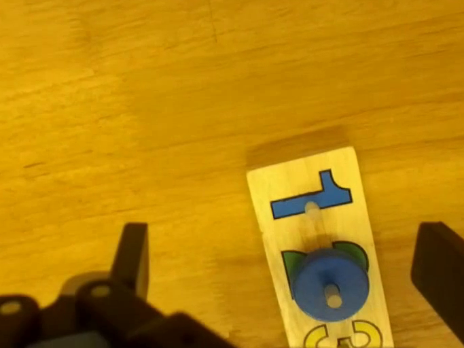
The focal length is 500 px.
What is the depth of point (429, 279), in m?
0.153
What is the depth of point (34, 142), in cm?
26.0
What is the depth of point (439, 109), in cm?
23.5
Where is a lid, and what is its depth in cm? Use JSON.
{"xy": [314, 285], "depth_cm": 24.6}
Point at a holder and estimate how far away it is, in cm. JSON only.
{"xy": [280, 177], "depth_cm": 24.6}
